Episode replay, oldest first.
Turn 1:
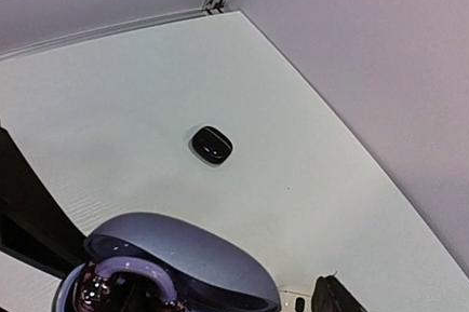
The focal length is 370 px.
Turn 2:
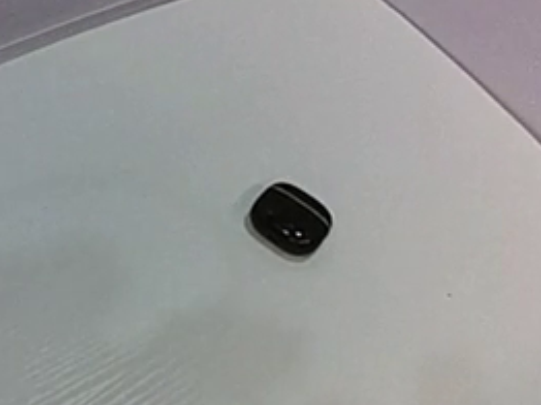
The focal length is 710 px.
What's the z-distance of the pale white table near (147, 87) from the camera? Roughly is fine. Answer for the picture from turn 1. 538 millimetres
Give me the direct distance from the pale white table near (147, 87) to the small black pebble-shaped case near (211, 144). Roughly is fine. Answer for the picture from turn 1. 131 millimetres
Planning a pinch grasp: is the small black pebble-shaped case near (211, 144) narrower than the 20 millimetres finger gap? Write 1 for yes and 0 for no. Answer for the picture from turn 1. 0
